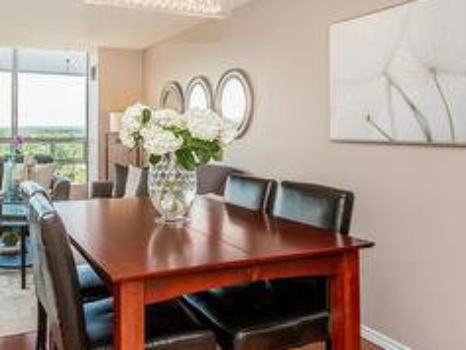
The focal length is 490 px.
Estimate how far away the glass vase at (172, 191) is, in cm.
234.4
